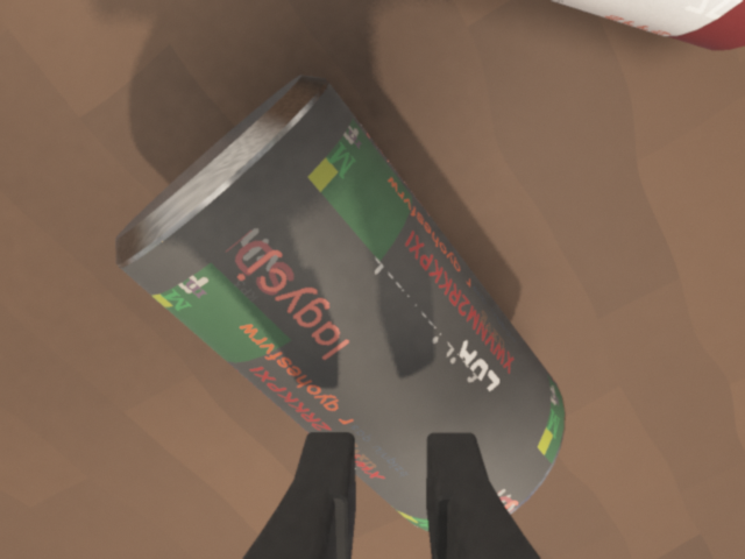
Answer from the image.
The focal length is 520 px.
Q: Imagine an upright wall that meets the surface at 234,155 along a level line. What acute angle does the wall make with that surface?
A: 40 deg
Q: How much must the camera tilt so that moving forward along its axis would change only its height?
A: 27 deg
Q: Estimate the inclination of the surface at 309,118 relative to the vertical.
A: 36 deg
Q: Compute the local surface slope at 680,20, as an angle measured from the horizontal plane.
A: 69 deg
